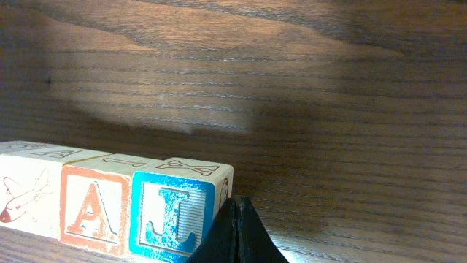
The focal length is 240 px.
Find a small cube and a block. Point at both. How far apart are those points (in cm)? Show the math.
Small cube: pixel (31, 166), depth ≈ 8.9 cm
Block: pixel (182, 187), depth ≈ 7.7 cm
Gap across the image ≈ 6.0 cm
Depth gap = 8.9 - 7.7 = 1.2 cm
Straight-line distance = √(gap across the image² + depth gap²) = √(6.0² + 1.2²) = 6.1 cm
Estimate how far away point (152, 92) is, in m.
0.111
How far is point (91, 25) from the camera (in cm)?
11.6
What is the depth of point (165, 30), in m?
0.109
